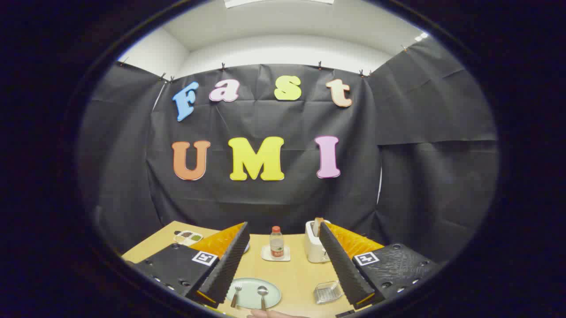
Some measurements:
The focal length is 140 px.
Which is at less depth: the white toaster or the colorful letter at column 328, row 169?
white toaster
